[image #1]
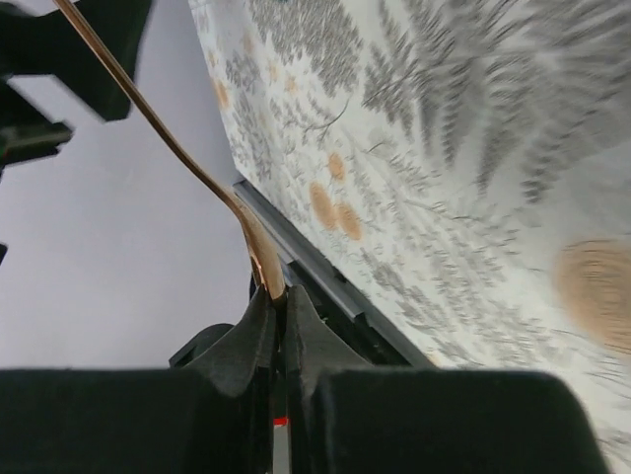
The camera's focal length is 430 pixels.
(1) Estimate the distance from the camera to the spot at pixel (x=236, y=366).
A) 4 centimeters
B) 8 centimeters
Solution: B)
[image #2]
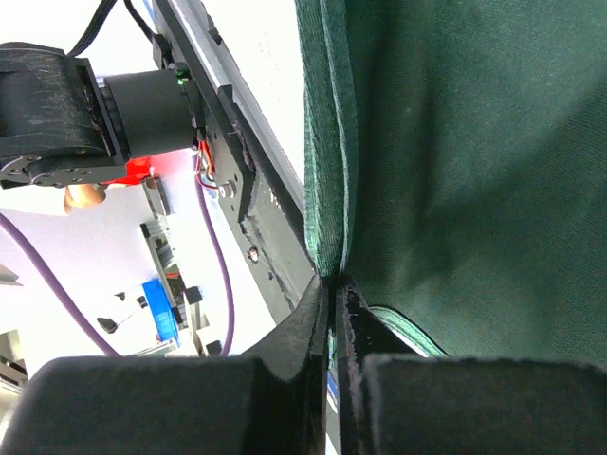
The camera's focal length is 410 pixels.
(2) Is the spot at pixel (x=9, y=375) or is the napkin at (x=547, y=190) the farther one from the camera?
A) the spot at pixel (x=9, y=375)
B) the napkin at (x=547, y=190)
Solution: A)
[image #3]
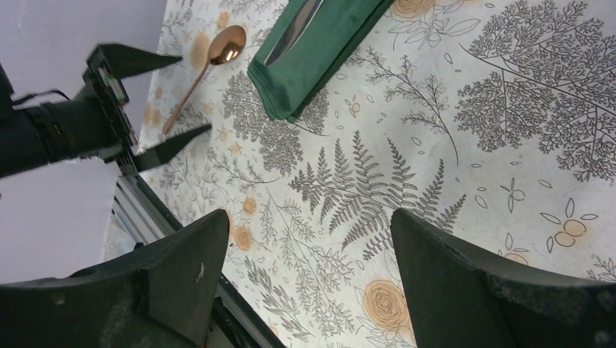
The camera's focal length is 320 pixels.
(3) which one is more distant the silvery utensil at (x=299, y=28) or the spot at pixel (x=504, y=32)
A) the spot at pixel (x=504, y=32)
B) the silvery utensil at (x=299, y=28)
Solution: B)
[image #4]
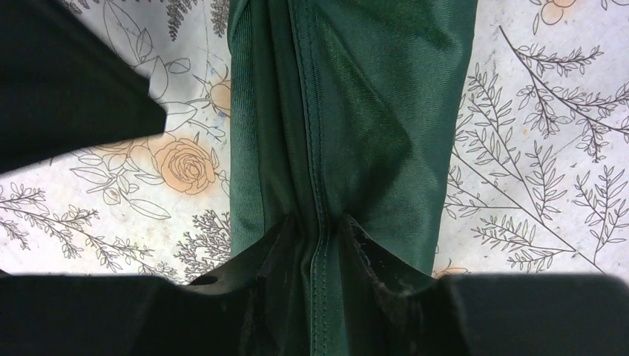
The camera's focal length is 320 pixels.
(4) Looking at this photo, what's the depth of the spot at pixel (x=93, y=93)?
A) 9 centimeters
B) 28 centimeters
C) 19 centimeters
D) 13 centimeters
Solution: A)
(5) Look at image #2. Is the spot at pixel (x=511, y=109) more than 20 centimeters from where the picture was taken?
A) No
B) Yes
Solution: A)
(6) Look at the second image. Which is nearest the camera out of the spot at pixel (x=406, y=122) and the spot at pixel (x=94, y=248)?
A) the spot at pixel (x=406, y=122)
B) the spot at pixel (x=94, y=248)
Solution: A)
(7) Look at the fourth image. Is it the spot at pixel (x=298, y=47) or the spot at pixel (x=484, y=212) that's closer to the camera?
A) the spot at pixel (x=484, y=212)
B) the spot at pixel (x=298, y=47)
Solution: B)
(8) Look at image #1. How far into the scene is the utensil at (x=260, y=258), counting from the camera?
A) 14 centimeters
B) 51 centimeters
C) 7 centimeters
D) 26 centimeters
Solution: A)
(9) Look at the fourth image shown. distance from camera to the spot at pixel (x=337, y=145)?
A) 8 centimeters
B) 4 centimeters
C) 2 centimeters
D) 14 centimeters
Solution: D)
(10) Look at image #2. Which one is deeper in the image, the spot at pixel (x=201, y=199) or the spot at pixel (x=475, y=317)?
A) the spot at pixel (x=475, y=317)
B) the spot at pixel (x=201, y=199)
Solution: B)
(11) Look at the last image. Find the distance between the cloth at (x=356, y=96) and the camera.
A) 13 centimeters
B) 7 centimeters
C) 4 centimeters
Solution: A)
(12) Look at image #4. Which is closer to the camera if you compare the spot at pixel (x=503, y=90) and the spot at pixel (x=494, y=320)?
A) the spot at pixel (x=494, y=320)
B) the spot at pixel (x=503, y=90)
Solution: A)
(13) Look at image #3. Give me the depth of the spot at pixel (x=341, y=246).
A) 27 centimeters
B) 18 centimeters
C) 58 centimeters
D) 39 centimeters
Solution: A)
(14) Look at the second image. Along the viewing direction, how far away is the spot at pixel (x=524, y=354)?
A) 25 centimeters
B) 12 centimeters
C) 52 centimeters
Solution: B)
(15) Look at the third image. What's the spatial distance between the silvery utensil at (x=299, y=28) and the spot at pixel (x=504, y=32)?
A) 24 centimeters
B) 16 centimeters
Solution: B)
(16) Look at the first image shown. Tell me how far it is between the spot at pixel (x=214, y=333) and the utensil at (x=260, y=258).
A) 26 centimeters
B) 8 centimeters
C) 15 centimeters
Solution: A)
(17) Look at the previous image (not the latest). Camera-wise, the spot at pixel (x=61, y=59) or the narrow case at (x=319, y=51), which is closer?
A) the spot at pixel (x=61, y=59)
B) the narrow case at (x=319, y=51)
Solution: B)
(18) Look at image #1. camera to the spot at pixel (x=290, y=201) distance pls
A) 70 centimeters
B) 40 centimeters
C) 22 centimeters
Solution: B)
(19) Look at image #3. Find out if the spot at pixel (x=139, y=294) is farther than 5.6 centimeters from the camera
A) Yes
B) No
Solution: A)
